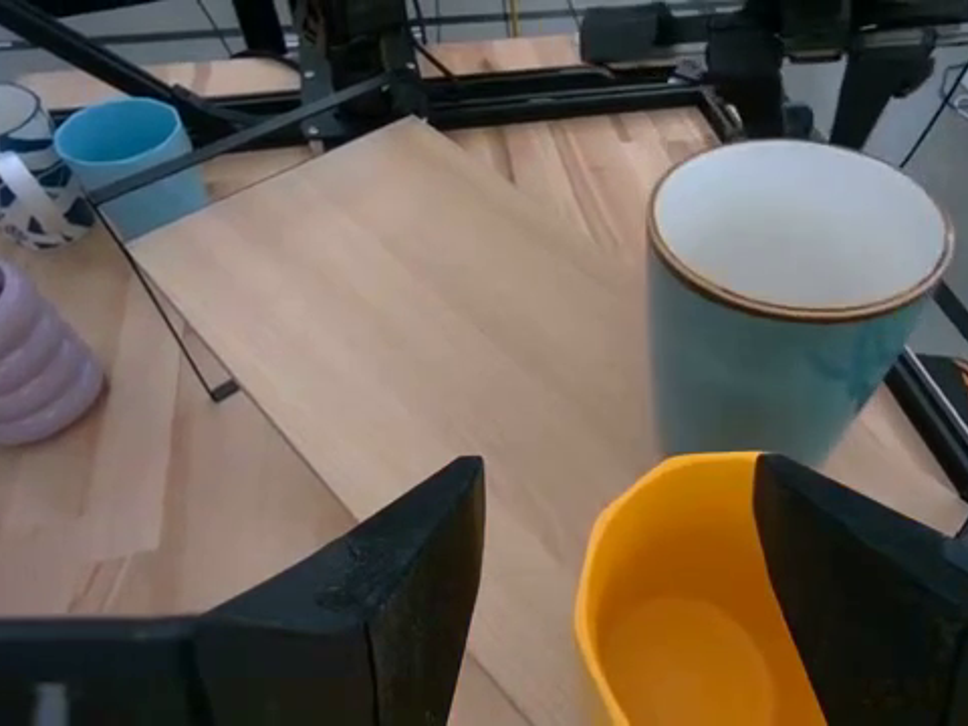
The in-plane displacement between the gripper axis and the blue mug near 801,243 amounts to 6.7 centimetres right and 1.9 centimetres up.
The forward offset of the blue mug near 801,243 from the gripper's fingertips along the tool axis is 12.3 centimetres.
